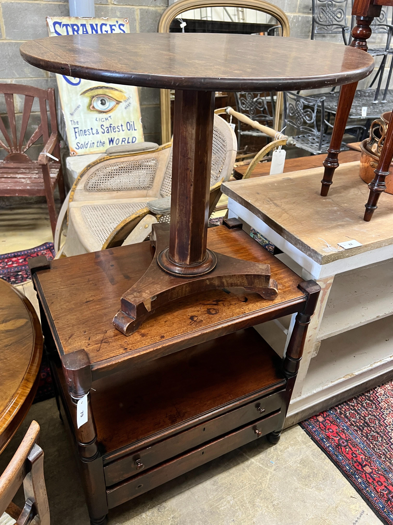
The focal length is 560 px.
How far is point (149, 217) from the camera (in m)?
1.916
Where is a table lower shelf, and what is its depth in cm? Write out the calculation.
Pixel: (184, 410)
Edges: (99, 448), (280, 363)
Apparent size = √((280 - 99)² + (448 - 363)²) = 200 px
Real size ≈ 53.1 cm
Distance from the camera = focal length × real size / apparent size = 560 × 53.1 / 200 = 148.7 cm
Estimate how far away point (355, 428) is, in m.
1.814
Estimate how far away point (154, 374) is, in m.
1.546
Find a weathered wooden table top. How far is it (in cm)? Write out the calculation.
Pixel: (201, 59)
Edges: (20, 51), (371, 67)
Apparent size = √((371 - 20)² + (67 - 51)²) = 351 px
Real size ≈ 68.9 cm
Distance from the camera = focal length × real size / apparent size = 560 × 68.9 / 351 = 109.9 cm
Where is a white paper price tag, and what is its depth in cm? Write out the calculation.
Pixel: (82, 411)
Edges: (78, 428), (86, 394)
Apparent size = √((86 - 78)² + (428 - 394)²) = 35 px
Real size ≈ 7.4 cm
Distance from the camera = focal length × real size / apparent size = 560 × 7.4 / 35 = 118.4 cm
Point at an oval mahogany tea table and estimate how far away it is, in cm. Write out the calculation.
Pixel: (196, 133)
Edges: (136, 330), (206, 36)
Apparent size = √((206 - 136)² + (330 - 36)²) = 302 px
Real size ≈ 66.0 cm
Distance from the camera = focal length × real size / apparent size = 560 × 66.0 / 302 = 122.4 cm
